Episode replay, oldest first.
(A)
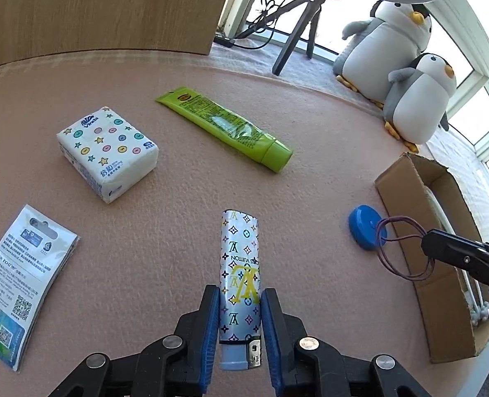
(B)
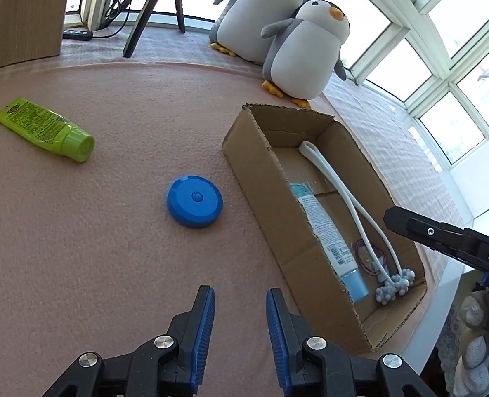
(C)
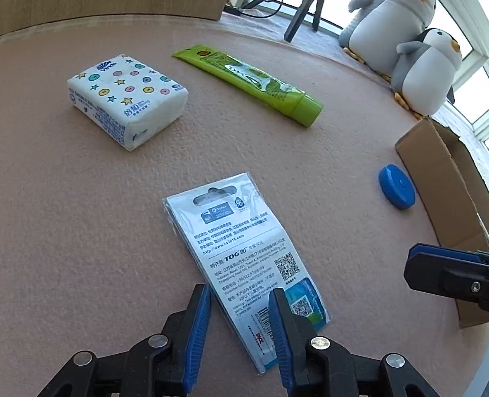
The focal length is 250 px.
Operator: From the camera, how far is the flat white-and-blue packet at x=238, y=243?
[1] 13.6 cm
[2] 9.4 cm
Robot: [1]
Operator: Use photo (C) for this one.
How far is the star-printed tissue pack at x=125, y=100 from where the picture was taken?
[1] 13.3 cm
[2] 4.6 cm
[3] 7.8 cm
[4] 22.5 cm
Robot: [1]
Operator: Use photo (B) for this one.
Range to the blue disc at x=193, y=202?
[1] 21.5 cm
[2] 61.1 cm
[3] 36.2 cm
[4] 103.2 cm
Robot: [1]
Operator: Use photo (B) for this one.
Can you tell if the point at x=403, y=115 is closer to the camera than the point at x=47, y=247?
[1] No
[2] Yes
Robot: [1]
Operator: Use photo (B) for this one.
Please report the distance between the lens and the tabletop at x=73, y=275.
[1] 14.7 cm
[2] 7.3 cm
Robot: [1]
